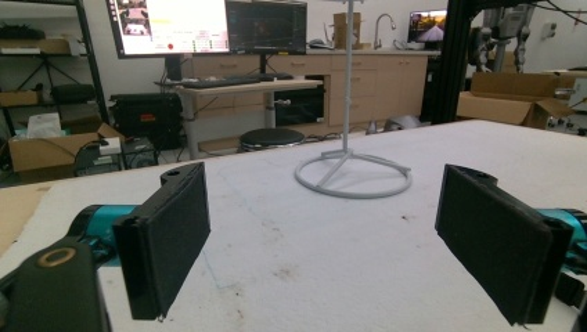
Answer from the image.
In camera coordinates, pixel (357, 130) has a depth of 330.2 cm.
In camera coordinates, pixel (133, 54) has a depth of 144.1 cm.
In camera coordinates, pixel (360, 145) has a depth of 48.8 cm.
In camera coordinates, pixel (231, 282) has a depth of 19.3 cm.
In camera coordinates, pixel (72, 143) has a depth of 197.5 cm.
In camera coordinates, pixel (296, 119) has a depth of 297.6 cm.
